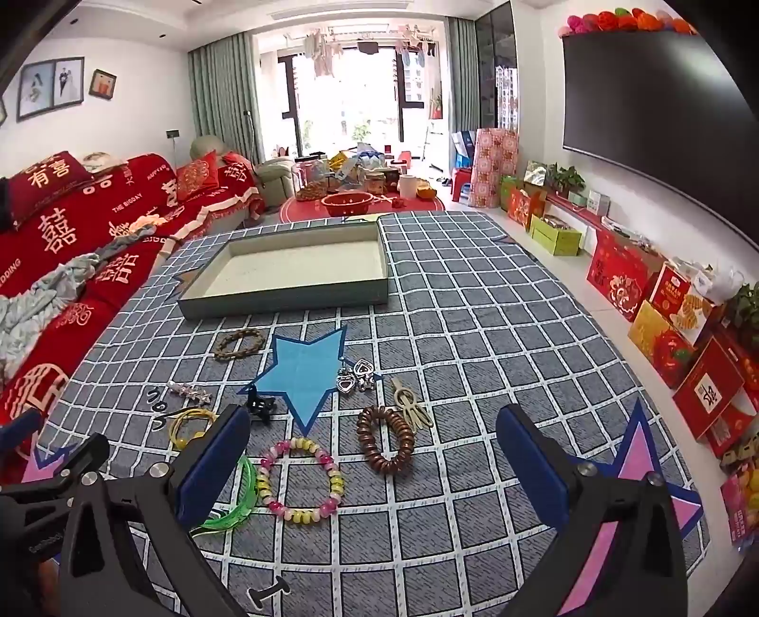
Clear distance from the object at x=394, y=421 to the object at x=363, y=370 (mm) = 31
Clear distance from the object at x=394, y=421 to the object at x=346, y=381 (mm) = 32
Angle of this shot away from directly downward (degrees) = 54
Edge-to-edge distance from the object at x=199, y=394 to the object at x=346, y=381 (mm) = 129
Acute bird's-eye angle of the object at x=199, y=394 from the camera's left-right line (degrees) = 7
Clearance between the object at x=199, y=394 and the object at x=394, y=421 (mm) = 151
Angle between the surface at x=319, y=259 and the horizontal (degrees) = 2
